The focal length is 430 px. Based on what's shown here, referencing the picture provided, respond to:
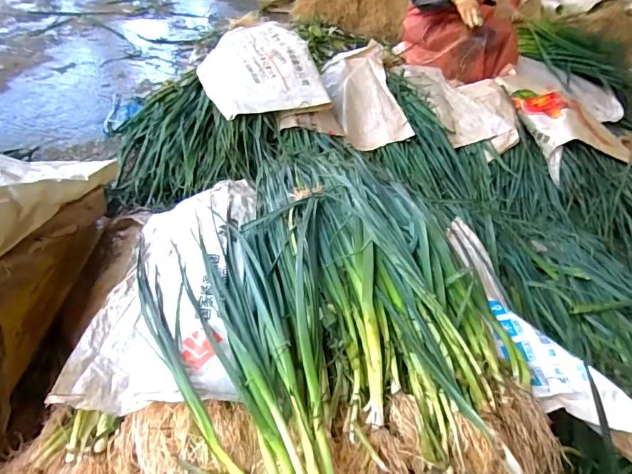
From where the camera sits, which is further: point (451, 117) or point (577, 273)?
point (451, 117)

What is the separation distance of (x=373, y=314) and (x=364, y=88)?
102.6 cm

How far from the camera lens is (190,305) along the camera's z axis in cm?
63.4

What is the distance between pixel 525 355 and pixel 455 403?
198 mm

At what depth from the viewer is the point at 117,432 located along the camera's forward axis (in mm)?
566

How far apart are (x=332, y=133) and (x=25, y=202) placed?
778mm

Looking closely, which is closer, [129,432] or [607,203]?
[129,432]

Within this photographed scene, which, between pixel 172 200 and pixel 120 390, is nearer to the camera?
pixel 120 390

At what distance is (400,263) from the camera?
0.649m

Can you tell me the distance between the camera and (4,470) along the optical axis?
1.786 ft

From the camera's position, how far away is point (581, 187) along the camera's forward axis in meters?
1.349

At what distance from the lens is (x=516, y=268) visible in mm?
1001

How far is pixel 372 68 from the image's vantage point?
145.5cm

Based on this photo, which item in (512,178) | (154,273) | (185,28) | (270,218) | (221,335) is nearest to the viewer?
(221,335)

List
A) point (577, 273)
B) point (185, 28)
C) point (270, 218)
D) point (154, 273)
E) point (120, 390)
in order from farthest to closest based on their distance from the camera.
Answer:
point (185, 28)
point (577, 273)
point (270, 218)
point (154, 273)
point (120, 390)

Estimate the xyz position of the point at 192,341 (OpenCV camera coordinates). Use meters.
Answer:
(-0.167, 0.142, 0.579)

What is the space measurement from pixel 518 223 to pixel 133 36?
6.773 ft

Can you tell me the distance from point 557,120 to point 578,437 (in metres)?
1.036

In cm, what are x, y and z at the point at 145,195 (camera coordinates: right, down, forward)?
(-45.6, -11.1, 113.5)

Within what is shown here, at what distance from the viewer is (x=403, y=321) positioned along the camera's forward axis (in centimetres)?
58.1

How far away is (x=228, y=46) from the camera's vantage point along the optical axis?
1.337m

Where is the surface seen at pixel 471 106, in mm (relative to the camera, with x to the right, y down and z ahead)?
(555, -463, 1514)

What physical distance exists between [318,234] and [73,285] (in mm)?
476
